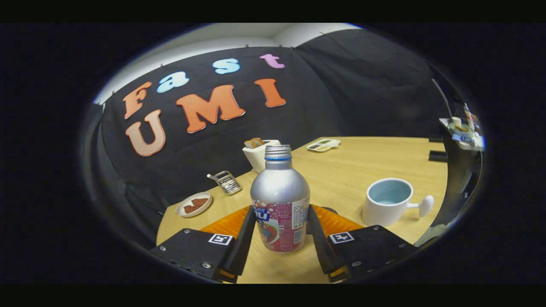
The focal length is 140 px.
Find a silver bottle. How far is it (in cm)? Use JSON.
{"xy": [279, 190], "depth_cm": 11.6}
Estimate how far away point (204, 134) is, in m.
0.66
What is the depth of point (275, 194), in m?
0.12
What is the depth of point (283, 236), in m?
0.12
